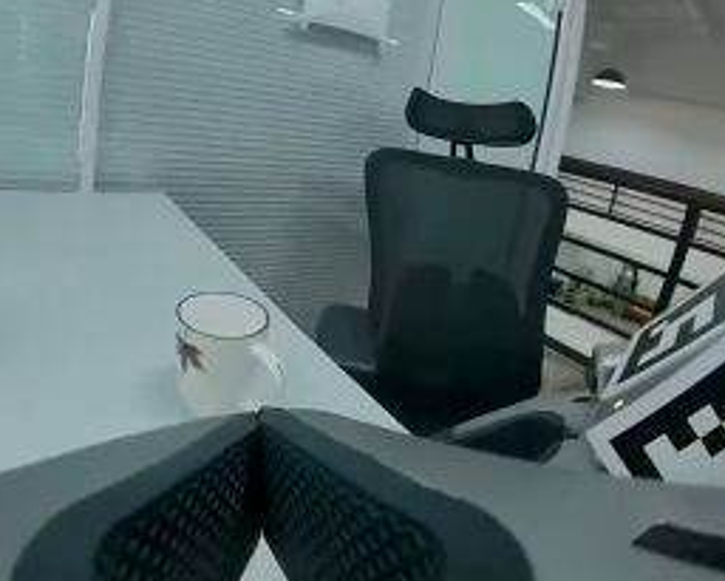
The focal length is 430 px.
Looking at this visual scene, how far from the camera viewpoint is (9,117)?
685mm

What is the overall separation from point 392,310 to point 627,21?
542.1 centimetres

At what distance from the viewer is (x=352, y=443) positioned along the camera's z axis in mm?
93

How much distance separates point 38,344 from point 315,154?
1.03 m

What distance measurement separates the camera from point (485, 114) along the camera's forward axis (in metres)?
1.13

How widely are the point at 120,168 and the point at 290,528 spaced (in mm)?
1053

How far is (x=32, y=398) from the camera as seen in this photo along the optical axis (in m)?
0.31

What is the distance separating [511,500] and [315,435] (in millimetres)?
44

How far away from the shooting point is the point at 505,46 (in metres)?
1.71

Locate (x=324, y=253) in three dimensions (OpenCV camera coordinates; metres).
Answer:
(-0.127, -0.122, 1.449)

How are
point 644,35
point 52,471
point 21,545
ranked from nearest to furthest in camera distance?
point 21,545
point 52,471
point 644,35

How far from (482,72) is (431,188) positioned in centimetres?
98.1

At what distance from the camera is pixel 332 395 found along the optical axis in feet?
1.45

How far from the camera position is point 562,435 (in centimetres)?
22.5

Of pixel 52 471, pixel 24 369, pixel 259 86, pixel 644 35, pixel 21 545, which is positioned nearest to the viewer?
pixel 21 545

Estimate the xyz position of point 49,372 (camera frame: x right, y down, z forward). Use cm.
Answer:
(-28.7, 9.2, 34.1)

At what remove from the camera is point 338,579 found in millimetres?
83

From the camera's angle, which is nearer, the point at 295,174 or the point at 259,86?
the point at 259,86

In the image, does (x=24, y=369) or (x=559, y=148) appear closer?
(x=24, y=369)

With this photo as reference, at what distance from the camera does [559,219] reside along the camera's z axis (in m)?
1.10

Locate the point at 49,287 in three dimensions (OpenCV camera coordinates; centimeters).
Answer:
(-39.8, 1.3, 46.4)

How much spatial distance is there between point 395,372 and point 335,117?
767mm

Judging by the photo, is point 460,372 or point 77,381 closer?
point 77,381
